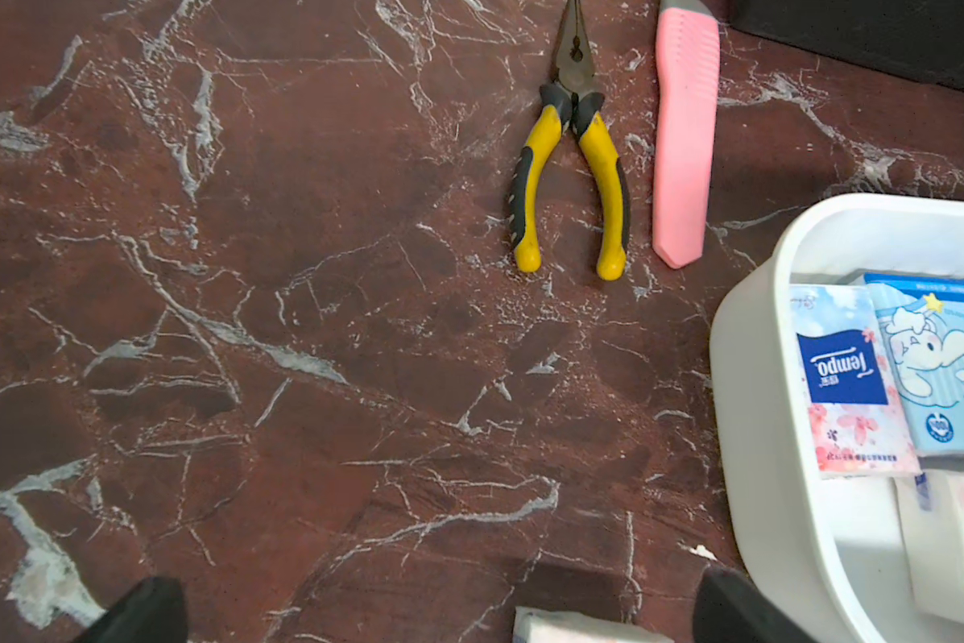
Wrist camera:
1. Would swinging the camera right bring the light blue cartoon pack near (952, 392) closer to the middle of the image?
yes
2. Does moving the light blue cartoon pack to the image centre require increasing its x-coordinate?
no
